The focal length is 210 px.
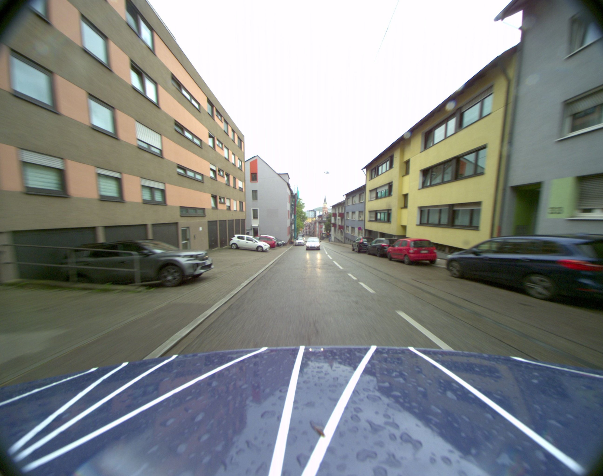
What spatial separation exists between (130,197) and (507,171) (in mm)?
16854

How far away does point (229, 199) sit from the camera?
23.4 m

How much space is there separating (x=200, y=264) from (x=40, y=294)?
383cm

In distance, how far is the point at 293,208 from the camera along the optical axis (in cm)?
5444

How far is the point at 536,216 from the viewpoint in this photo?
29.7 feet

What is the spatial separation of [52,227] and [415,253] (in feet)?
49.0

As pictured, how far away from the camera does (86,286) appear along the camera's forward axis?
20.6ft

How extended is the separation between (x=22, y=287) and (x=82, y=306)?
252cm

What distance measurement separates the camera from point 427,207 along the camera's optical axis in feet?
50.9

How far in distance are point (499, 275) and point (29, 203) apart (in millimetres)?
13993

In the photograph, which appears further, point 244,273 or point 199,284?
point 244,273

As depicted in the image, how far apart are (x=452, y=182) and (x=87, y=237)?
1784 cm

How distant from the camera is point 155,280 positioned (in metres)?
6.40

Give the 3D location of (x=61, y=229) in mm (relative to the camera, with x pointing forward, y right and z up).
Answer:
(7047, -8014, 348)

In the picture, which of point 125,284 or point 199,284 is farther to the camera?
point 199,284

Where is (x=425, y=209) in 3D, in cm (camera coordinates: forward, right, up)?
(1643, 954, 239)

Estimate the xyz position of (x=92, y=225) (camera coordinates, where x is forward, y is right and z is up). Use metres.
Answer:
(8.06, -8.01, 0.56)

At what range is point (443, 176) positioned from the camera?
13.9 meters

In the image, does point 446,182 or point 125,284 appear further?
point 446,182

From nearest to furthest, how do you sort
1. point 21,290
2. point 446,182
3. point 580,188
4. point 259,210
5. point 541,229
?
point 21,290 → point 580,188 → point 541,229 → point 446,182 → point 259,210

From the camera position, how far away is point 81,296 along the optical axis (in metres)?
5.54

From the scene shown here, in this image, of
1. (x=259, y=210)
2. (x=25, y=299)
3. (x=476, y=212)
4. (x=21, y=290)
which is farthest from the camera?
(x=259, y=210)

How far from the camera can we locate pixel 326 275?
8.65m
